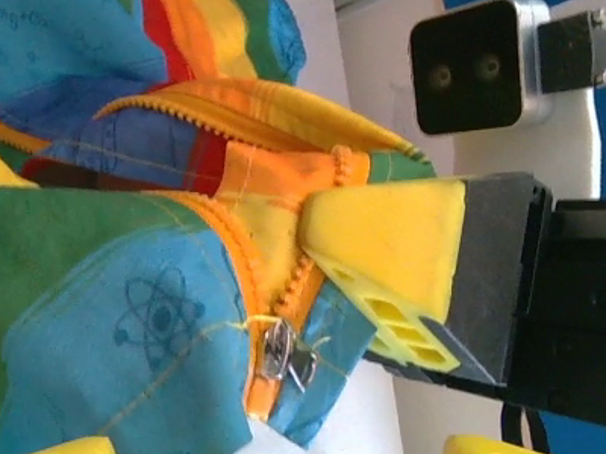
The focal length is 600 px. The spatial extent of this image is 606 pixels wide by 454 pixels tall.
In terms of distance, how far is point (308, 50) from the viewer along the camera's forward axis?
0.68 m

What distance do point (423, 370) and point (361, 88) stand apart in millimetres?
668

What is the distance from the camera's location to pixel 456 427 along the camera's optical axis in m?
0.67

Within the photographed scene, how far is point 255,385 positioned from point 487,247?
68 millimetres

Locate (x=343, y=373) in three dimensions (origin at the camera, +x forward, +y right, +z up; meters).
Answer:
(0.151, 0.010, -0.037)

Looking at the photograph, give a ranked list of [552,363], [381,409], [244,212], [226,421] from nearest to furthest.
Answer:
[226,421] → [244,212] → [552,363] → [381,409]

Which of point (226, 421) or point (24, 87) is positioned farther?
point (24, 87)

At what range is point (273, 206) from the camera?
14.0 centimetres

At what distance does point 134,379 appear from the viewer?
0.11m

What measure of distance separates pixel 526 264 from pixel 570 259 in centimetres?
1.5

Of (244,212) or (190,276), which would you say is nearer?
(190,276)

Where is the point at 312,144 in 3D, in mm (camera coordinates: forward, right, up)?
(192, 3, 26)

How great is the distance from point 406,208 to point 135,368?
0.234 ft

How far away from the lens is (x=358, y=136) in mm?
186

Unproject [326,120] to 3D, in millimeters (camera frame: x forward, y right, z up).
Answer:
(191, 7, 34)

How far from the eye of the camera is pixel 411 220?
0.464ft

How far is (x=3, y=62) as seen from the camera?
0.941ft

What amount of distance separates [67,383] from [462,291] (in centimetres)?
9.2

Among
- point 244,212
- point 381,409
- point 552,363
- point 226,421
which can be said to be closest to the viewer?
point 226,421

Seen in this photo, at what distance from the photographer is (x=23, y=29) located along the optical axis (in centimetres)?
30.1

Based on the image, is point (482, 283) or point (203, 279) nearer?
point (203, 279)

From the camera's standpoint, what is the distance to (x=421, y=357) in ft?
0.55

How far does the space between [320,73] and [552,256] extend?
54.4cm
